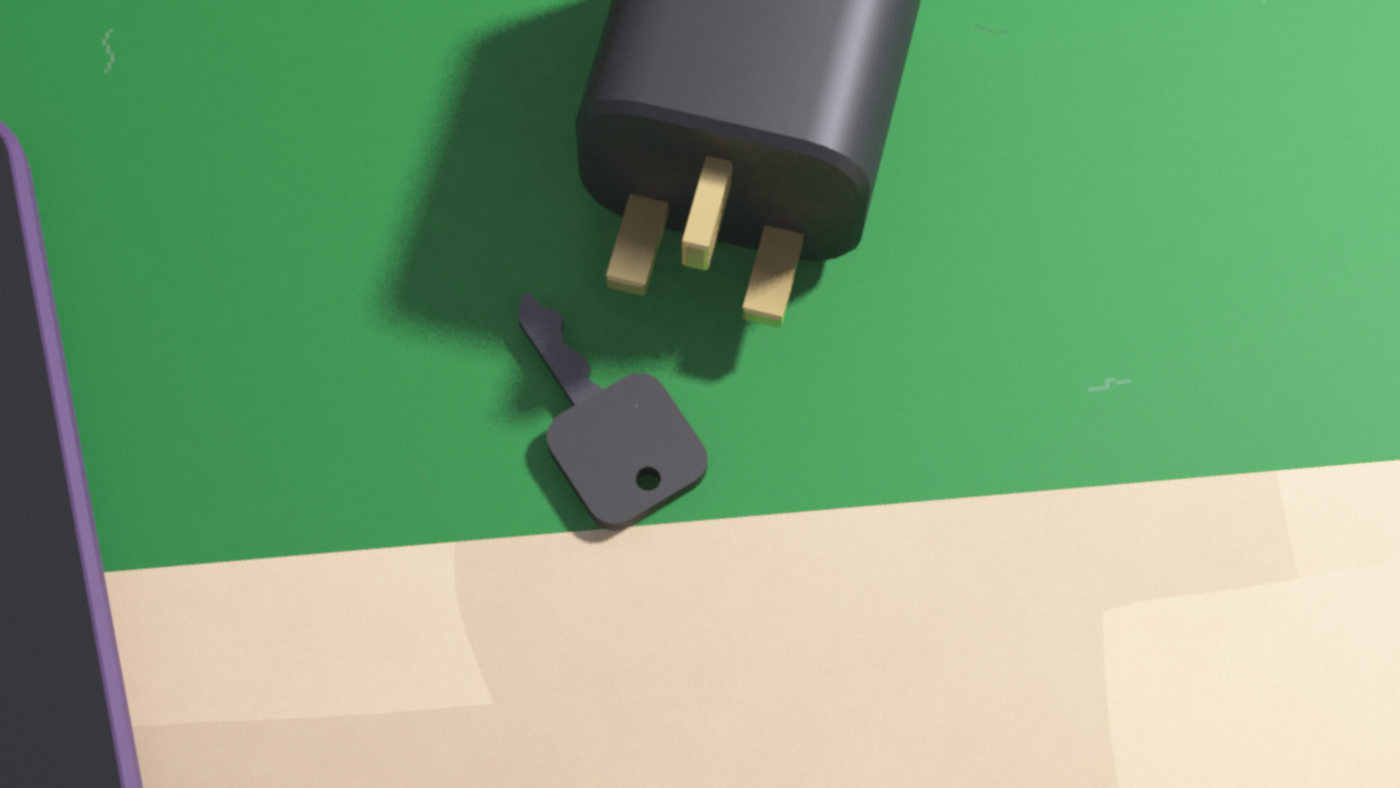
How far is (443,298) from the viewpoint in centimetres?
39.1

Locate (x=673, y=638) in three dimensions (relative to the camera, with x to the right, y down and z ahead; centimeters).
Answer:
(-0.4, 3.7, 37.1)

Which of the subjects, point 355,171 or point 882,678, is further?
point 355,171

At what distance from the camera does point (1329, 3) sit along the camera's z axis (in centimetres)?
41.4

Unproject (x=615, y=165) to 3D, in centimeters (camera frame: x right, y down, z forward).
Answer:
(-1.3, -3.6, 37.8)

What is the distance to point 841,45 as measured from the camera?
364 millimetres

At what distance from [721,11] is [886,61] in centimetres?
2.6

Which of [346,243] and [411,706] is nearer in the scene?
[411,706]

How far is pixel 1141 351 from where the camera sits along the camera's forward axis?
0.390 meters

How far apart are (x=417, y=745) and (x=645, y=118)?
3.93 inches

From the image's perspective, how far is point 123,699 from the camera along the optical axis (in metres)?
0.361

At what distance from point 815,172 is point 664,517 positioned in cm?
5.9

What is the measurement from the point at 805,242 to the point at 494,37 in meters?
0.067

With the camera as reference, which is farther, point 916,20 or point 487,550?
point 916,20

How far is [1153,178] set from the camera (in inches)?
15.79

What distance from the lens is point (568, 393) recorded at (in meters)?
0.382

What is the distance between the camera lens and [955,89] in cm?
40.7
